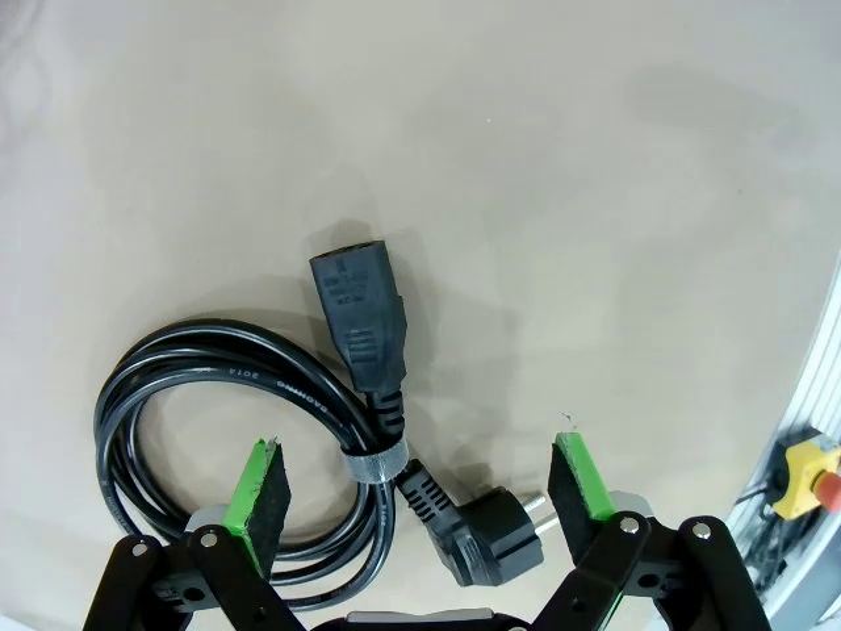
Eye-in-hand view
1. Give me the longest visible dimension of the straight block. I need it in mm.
~47 mm.
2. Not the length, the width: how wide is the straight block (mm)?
~23 mm.
